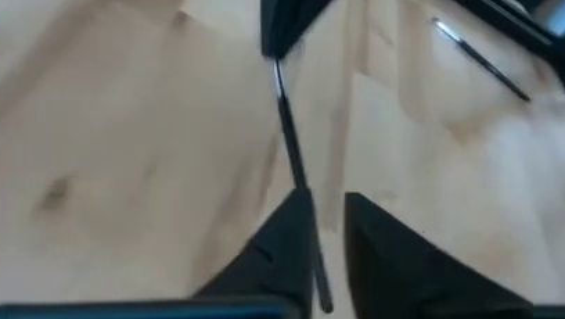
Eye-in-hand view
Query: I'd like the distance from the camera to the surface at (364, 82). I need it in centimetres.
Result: 34.0cm
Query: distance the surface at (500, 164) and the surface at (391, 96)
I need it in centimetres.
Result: 11.2cm
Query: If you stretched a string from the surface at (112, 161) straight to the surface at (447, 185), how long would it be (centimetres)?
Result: 22.3cm
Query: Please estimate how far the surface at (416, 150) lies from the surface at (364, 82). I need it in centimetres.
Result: 6.5cm
